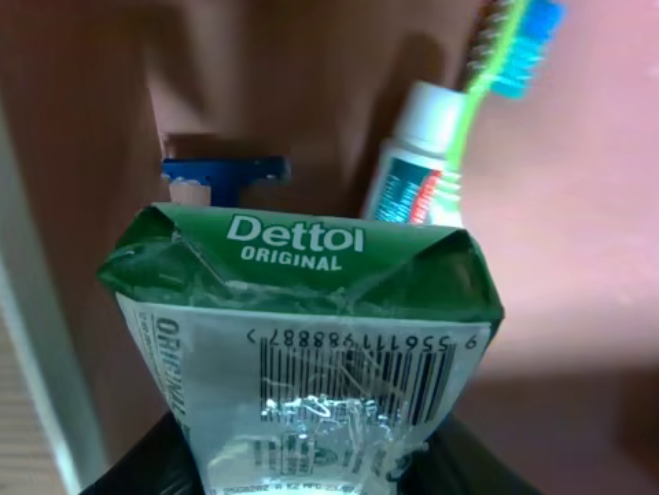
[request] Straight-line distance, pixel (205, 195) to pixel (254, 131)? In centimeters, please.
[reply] 2.8 cm
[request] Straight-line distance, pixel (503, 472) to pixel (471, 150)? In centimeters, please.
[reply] 11.9 cm
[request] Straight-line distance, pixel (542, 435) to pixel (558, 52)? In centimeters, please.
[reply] 15.5 cm
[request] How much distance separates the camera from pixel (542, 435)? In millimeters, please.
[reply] 201 mm
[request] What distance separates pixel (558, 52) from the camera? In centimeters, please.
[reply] 14.9 cm
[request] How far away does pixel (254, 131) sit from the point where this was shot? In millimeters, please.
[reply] 150 mm
